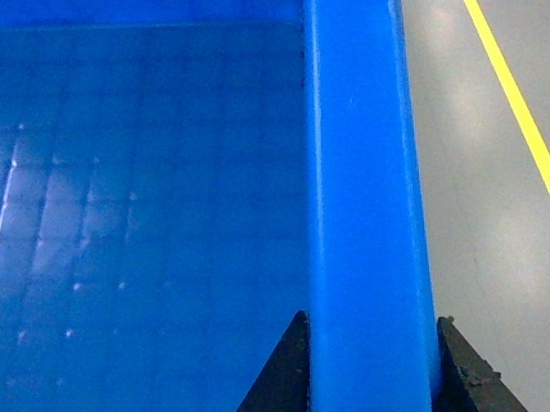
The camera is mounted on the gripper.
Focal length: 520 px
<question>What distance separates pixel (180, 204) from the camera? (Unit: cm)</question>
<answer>25.1 centimeters.</answer>
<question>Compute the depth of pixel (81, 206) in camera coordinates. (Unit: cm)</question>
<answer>25.6 centimeters.</answer>
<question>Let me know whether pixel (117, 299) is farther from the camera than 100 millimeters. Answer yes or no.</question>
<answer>Yes.</answer>
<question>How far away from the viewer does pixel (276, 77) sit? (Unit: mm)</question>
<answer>271 millimeters.</answer>
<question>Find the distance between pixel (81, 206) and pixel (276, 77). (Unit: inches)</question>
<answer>4.6 inches.</answer>
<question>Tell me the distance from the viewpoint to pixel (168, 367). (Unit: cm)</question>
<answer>22.2 centimeters.</answer>
